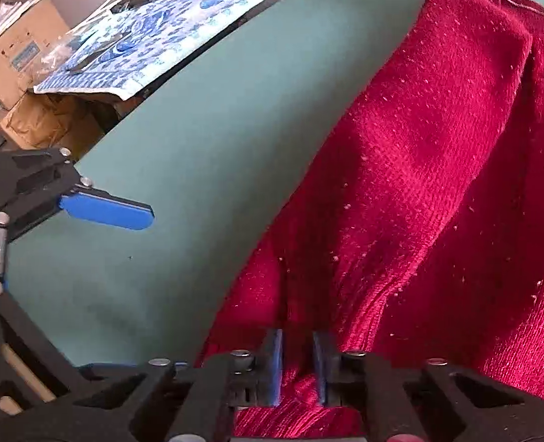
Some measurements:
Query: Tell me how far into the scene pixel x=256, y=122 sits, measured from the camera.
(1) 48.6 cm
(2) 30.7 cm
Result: 2
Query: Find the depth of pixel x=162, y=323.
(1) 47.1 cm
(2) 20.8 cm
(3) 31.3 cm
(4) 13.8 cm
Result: 2
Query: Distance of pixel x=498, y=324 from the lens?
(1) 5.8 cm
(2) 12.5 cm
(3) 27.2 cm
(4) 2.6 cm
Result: 2
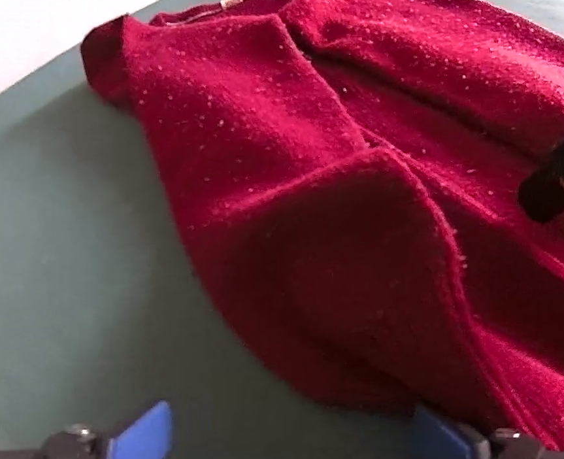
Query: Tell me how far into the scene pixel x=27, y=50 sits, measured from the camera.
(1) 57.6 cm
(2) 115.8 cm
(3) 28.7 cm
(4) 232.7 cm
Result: 1
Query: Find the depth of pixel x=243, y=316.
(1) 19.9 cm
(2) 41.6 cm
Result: 1
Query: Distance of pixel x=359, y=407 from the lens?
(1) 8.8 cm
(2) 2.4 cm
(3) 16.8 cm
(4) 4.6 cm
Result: 3
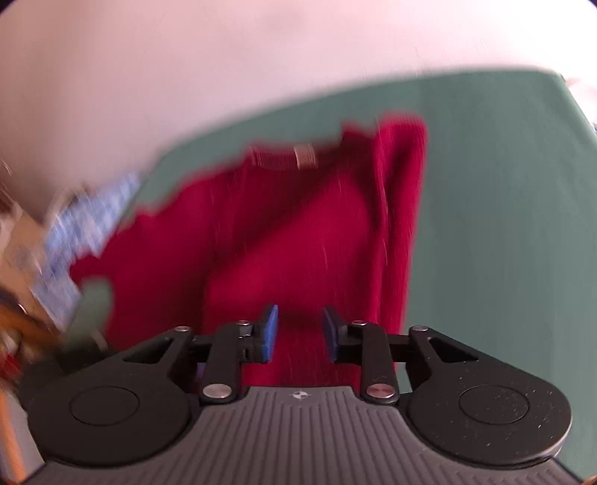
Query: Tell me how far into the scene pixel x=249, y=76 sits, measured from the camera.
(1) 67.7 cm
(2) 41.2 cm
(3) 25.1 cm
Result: 2
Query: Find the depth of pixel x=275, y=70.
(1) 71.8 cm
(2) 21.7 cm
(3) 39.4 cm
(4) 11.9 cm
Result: 3
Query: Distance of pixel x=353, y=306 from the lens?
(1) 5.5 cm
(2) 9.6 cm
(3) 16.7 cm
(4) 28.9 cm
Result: 3
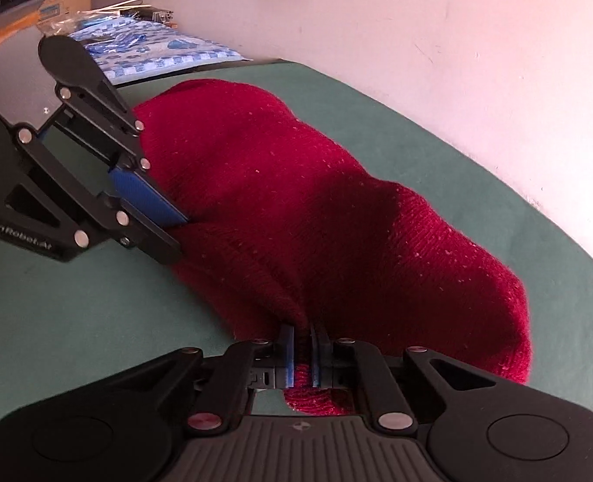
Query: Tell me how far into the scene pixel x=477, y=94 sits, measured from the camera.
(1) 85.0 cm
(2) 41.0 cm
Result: 2
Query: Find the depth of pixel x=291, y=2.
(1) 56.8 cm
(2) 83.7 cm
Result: 1
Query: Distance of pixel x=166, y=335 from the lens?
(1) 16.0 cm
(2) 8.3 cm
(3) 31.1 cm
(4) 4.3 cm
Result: 1
